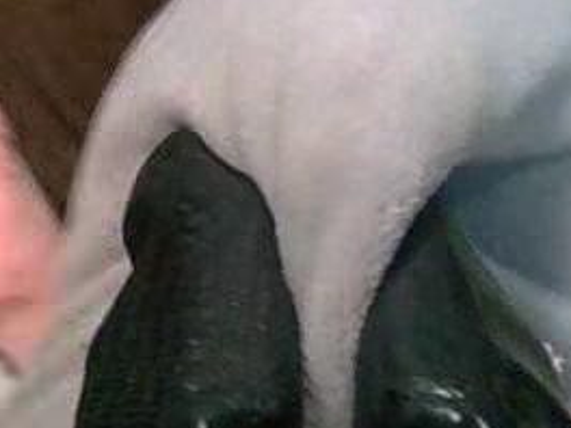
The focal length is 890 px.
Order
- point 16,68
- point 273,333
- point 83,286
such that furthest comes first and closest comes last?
1. point 16,68
2. point 83,286
3. point 273,333

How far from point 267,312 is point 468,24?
29 mm

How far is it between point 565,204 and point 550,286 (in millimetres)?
10

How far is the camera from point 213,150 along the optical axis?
78mm

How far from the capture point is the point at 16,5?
20.66 inches

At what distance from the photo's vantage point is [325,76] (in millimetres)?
70

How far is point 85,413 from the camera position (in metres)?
0.065

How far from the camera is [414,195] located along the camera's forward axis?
2.65 inches

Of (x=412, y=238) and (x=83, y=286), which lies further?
(x=83, y=286)

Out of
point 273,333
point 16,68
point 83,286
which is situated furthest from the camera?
point 16,68

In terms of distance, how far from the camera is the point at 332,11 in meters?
0.072

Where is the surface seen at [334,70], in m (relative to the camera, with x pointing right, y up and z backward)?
(0.004, 0.011, -0.070)

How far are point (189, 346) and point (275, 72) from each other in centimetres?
2.5

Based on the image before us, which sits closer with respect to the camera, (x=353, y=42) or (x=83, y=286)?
(x=353, y=42)

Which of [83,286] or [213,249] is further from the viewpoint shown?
[83,286]

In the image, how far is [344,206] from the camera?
0.220 ft

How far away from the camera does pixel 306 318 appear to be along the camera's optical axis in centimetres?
6.8

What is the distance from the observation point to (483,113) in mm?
71

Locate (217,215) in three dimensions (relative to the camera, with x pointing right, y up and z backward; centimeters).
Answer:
(-0.5, 0.0, -6.9)

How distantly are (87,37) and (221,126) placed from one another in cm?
47.2

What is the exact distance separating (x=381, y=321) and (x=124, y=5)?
1.595 feet

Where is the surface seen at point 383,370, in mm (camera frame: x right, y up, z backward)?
(6, -10, -62)
